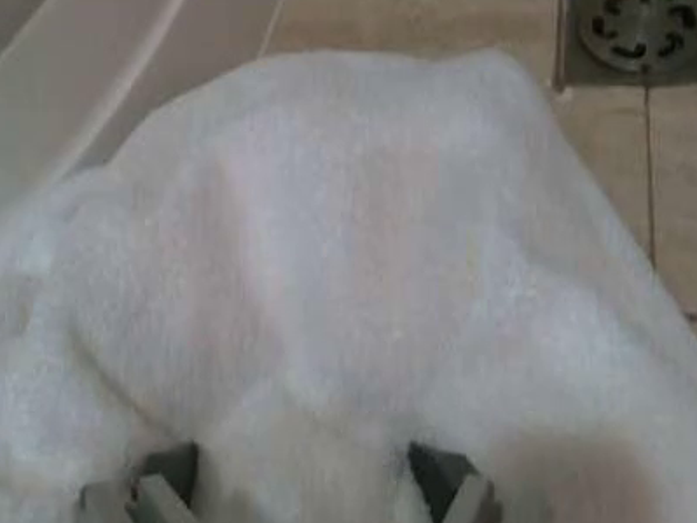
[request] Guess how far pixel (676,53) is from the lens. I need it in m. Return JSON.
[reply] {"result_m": 0.421}
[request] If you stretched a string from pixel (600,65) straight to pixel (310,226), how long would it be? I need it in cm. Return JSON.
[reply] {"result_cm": 28.4}
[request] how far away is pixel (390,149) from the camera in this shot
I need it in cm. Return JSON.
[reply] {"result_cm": 25.8}
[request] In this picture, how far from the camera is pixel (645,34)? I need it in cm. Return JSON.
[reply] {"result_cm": 43.5}
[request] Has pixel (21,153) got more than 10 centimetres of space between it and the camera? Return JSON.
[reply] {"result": true}
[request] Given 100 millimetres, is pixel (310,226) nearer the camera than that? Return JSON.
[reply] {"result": false}
